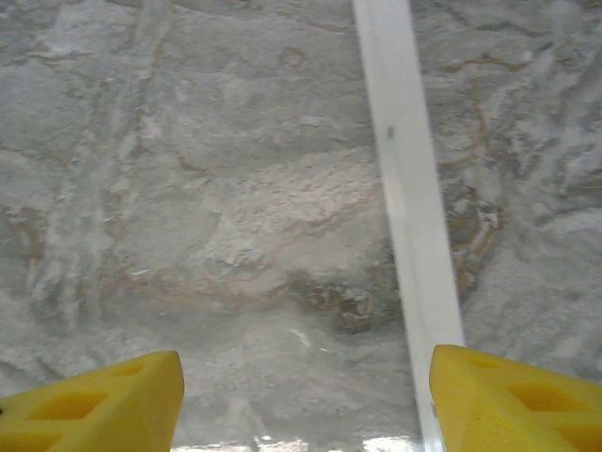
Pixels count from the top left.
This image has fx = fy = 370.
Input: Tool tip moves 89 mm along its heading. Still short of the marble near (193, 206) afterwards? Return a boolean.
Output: True
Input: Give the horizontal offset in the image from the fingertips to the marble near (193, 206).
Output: Best guess: 60 mm to the left.
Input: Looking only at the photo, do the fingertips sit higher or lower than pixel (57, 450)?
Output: In the photo, the fingertips appear higher than pixel (57, 450).
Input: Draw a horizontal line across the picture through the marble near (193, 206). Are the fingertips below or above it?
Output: In the picture, the fingertips are below the marble near (193, 206).
